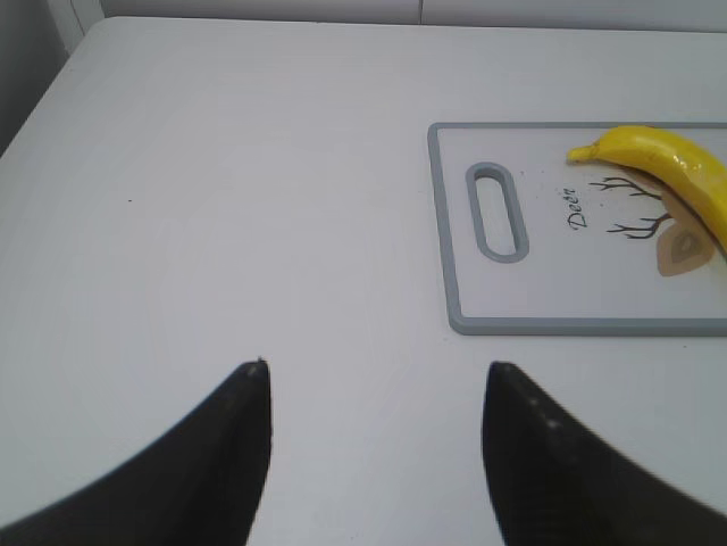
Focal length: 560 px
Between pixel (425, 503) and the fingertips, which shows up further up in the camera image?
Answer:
The fingertips
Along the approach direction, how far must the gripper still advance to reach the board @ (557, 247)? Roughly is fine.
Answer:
Around 31 cm
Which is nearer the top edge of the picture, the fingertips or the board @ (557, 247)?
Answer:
The board @ (557, 247)
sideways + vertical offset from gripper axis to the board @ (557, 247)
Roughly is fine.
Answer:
14 cm right / 7 cm down
